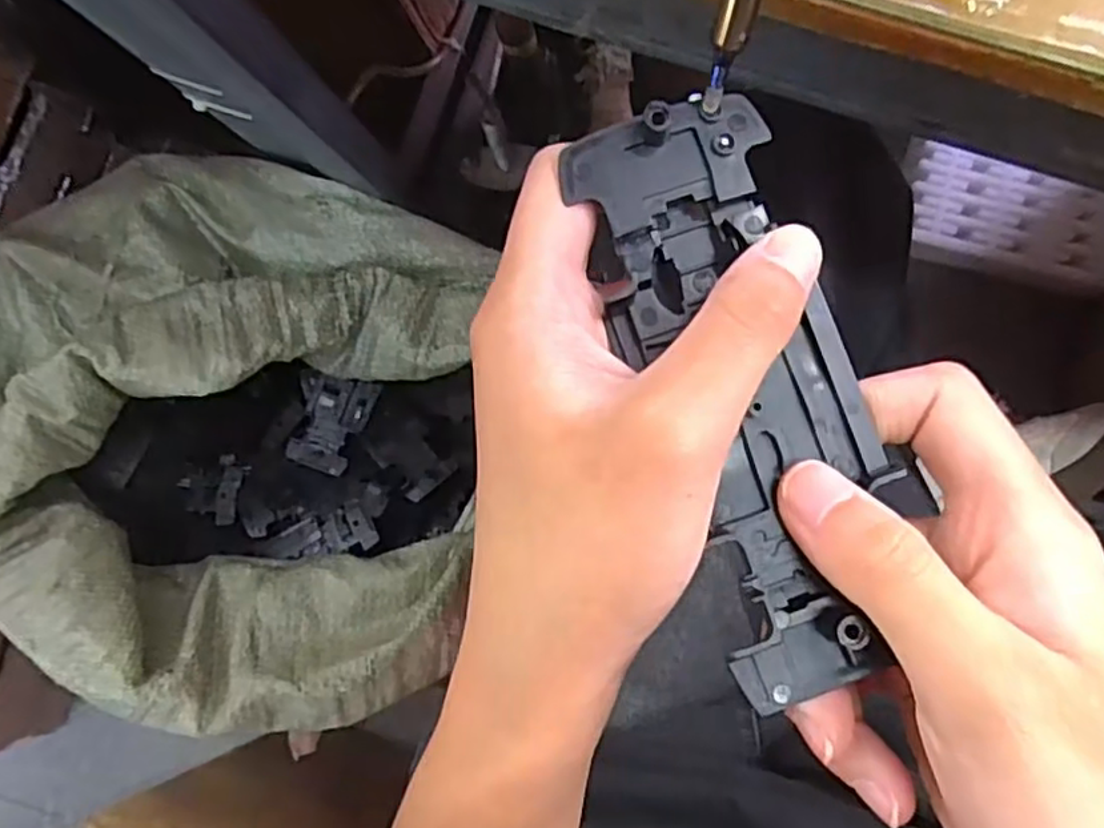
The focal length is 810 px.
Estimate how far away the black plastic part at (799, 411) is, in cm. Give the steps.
Endpoints: (651, 102), (862, 677)
Real size ≈ 13.1 cm
Size in pixels = √((862 - 651)² + (677 - 102)²) = 612 px
Depth = focal length × real size / size in pixels = 810 × 13.1 / 612 = 17.3 cm
